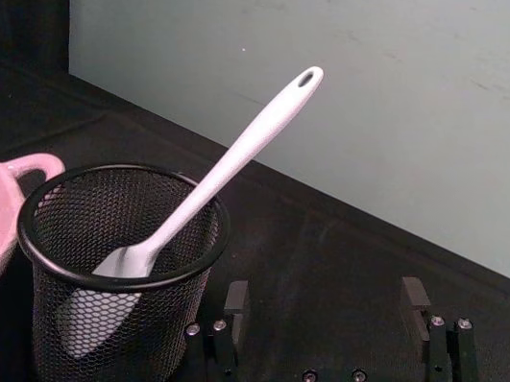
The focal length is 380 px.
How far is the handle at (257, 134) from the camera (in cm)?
20.3
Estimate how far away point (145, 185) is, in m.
0.21
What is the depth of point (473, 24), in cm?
59.1
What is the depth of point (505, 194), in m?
0.67
